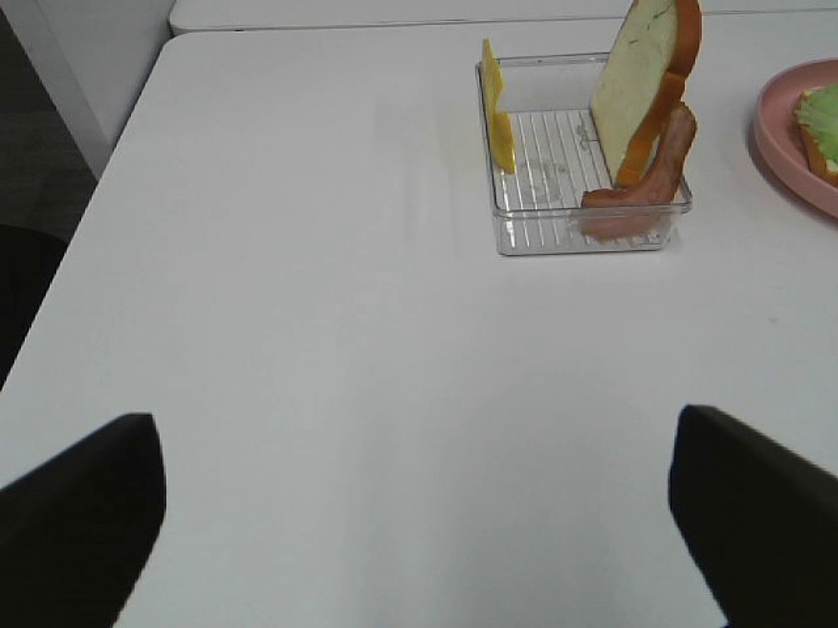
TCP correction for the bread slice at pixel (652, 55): Right: 17.3 cm and up: 6.1 cm
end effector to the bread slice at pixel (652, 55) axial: 38.6 cm
